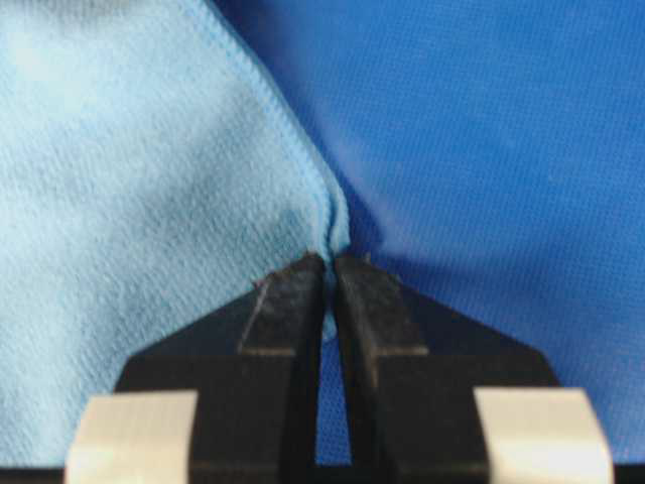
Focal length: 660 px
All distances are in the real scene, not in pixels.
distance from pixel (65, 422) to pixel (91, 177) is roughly 2.5 inches
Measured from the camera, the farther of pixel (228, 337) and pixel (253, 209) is pixel (253, 209).
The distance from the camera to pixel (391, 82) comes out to 6.0 inches.
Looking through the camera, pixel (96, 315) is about 6.5 inches away.
